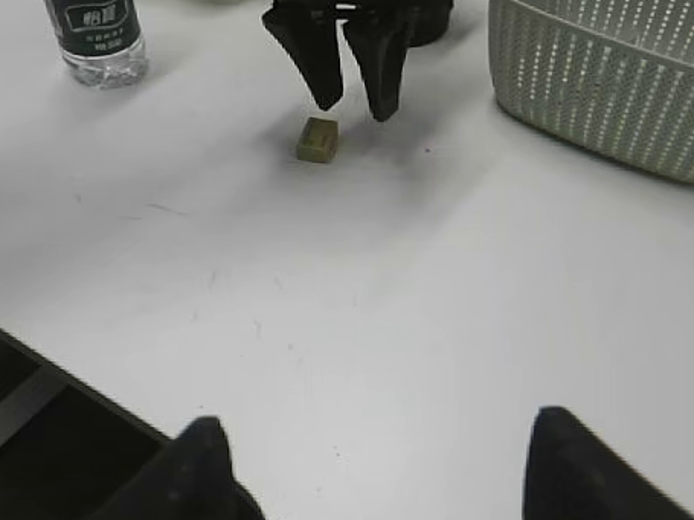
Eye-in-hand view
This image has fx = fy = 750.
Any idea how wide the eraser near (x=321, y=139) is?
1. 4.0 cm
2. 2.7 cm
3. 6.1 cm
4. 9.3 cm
2

